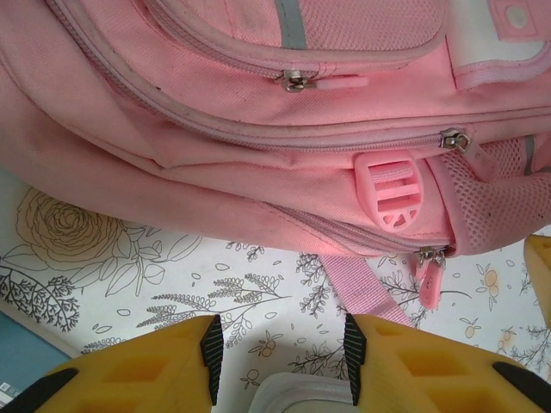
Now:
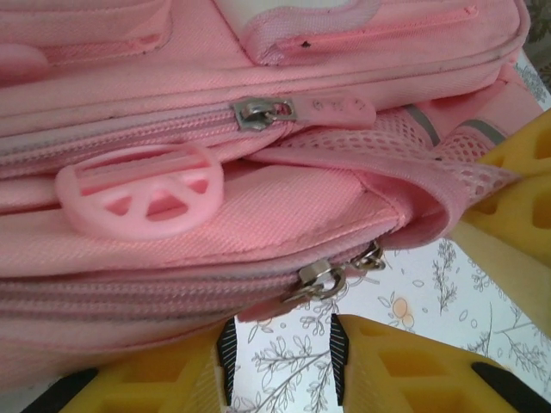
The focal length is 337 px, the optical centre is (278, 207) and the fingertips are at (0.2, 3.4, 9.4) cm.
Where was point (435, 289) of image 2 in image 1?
[522, 272]
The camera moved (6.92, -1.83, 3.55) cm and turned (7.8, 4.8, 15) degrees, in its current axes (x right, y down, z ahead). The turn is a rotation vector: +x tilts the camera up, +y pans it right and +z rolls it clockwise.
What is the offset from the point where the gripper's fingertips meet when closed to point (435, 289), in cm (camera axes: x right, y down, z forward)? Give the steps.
In image 1: (522, 272)
Lens distortion: small
With the camera's turn undone = (522, 272) rotated by (-7.8, -4.8, -15) degrees = (500, 255)
Disparity in x = 500 - 435 = 65 px
Pixels from centre = 500 - 278 = 222 px
Depth = (focal length * move right - pixels from centre * move ahead) / disparity = (337 * 6.92 - 222 * 3.55) / 65 = (2332.04 - 788.1) / 65 = 1543.94 / 65 = 23.8 cm
Right of the camera = (x - centre x) * depth / focal length = (435 - 278) * 23.8 / 337 = 11.1 cm
Down from the camera = (y - centre y) * depth / focal length = (289 - 207) * 23.8 / 337 = 5.8 cm
From the fingertips = (right, down, depth) - fingertips = (11.1, 5.8, 23.8) - (0.2, 3.4, 9.4) = (10.9, 2.4, 14.4) cm
Between the fingers? no
